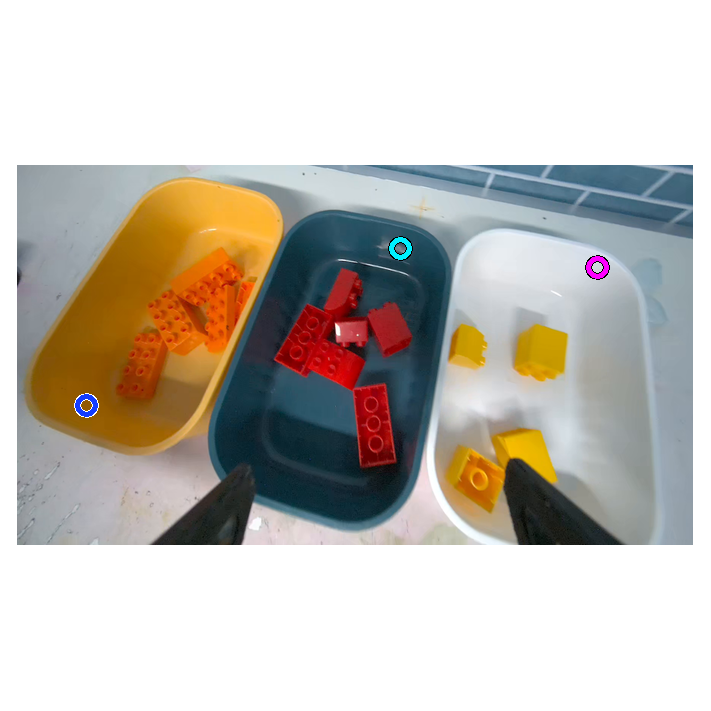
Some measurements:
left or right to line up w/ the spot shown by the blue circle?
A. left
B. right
A
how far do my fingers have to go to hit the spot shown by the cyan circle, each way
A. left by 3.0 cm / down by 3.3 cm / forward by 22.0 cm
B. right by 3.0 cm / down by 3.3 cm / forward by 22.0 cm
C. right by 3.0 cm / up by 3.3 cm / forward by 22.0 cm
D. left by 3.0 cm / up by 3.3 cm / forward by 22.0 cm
C
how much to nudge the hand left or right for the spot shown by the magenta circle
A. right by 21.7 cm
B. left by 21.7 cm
A
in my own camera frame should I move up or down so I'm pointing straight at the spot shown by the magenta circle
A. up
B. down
A
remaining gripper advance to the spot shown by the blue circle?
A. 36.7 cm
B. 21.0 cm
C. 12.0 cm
C
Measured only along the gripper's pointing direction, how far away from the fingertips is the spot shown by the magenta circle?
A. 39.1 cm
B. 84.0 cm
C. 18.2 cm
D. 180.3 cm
C
